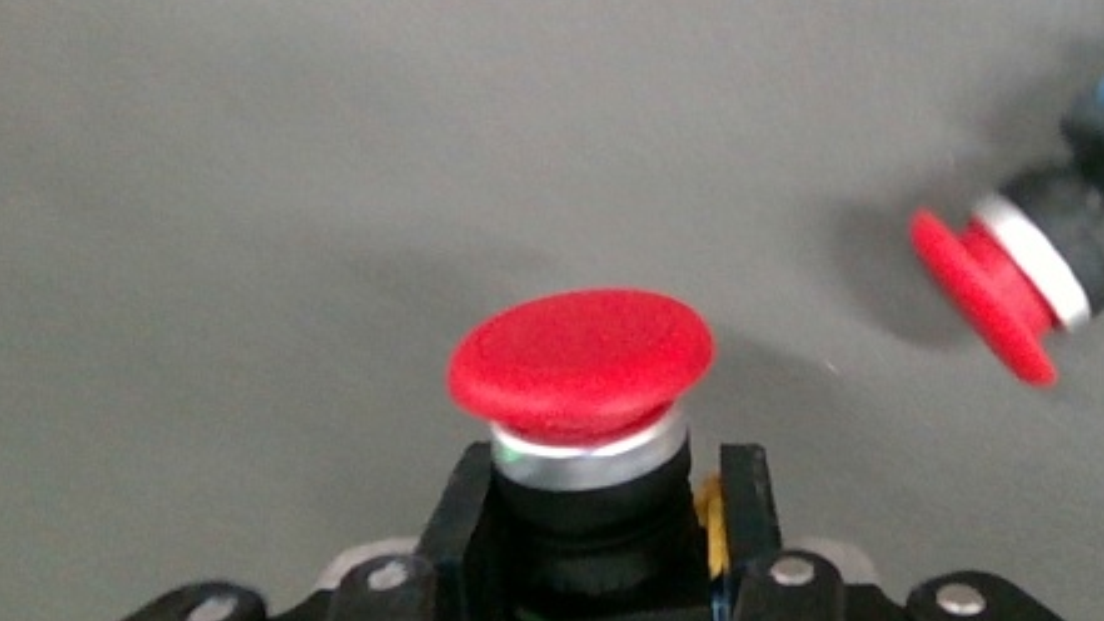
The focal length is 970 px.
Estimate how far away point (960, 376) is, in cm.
20.6
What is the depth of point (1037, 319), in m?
0.175
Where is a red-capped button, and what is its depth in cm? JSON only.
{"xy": [579, 366], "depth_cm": 14.3}
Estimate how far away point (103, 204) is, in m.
0.214
